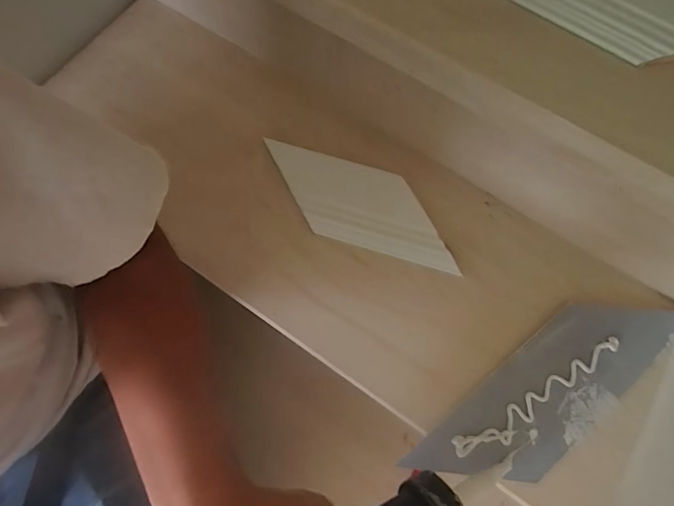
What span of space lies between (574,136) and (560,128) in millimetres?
13

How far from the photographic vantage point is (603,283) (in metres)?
0.417

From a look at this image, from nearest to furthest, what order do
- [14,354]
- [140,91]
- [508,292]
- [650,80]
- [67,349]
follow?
[14,354] < [650,80] < [67,349] < [508,292] < [140,91]

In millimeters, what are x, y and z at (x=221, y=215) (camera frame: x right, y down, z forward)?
(-141, -46, 469)

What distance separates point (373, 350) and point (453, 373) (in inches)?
3.49

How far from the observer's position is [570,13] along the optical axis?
0.308m

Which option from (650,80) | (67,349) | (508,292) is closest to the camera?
(650,80)

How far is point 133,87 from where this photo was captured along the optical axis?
51.5 centimetres

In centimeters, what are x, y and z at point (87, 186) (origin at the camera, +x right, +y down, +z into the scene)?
(-13.6, -3.7, 21.1)

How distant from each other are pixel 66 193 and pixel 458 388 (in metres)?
0.376

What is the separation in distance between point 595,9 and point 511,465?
418mm

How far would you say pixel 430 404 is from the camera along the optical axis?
1.302ft

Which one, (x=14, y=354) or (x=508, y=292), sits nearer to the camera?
(x=14, y=354)

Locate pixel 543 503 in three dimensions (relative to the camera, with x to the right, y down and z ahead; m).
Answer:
(0.204, 0.246, 0.371)

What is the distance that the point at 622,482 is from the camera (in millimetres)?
374

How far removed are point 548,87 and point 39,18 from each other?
680mm

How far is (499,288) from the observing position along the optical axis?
1.398 feet

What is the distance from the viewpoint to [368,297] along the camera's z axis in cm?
43.4

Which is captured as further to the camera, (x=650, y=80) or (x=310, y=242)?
(x=310, y=242)

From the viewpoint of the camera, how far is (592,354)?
39.1cm

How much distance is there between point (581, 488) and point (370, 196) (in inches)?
14.65

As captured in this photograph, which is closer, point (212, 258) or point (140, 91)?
point (212, 258)

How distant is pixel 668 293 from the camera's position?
1.342 feet
